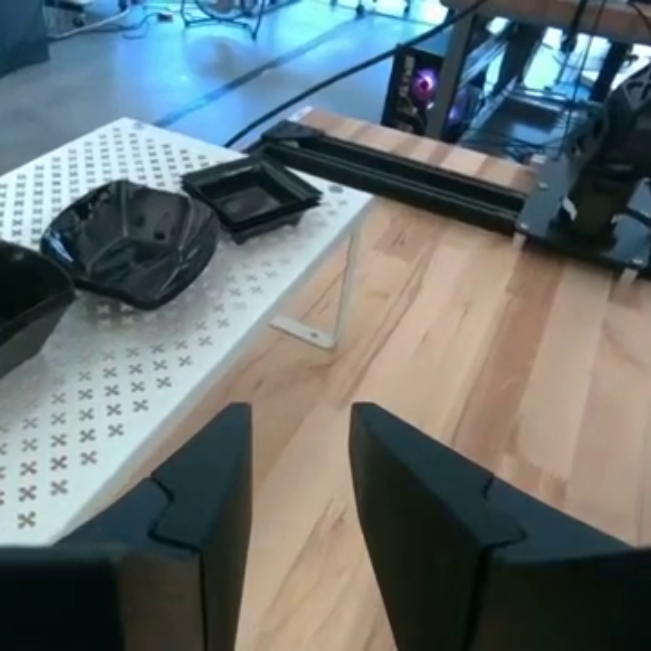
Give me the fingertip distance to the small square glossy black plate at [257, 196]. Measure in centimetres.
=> 25.9 centimetres, roughly.
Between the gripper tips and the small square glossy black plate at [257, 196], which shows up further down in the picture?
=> In the picture, the gripper tips appear further down.
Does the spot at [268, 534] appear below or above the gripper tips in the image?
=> The spot at [268, 534] appears below the gripper tips in the image.
